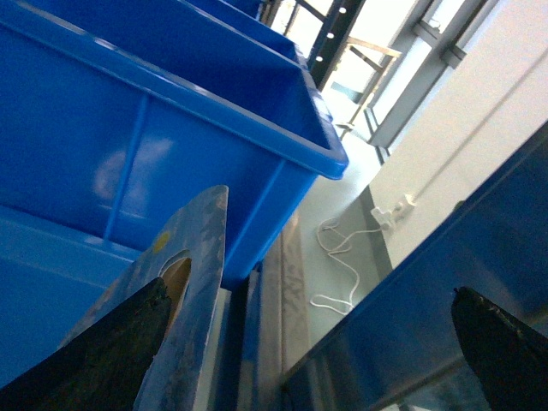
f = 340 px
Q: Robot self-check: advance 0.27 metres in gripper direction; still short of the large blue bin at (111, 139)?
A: No.
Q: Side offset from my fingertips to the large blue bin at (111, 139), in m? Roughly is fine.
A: left: 0.13
